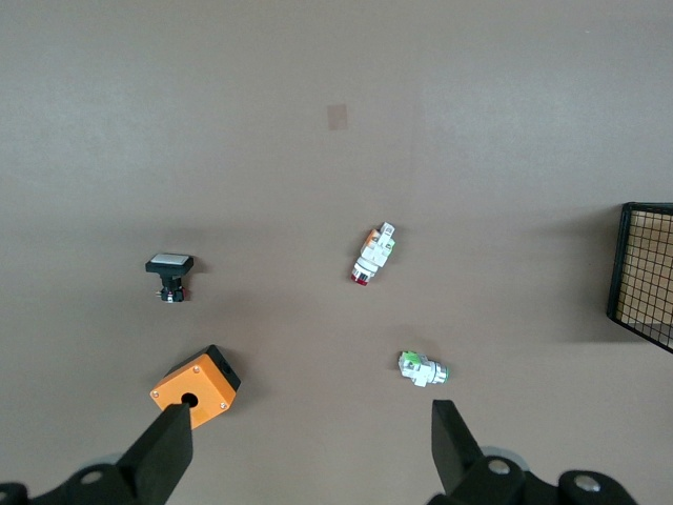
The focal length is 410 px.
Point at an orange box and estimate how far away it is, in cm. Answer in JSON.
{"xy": [204, 383], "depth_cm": 50.4}
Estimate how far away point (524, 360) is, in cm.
56.3
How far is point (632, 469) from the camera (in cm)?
60.0
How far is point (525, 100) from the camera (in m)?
0.490
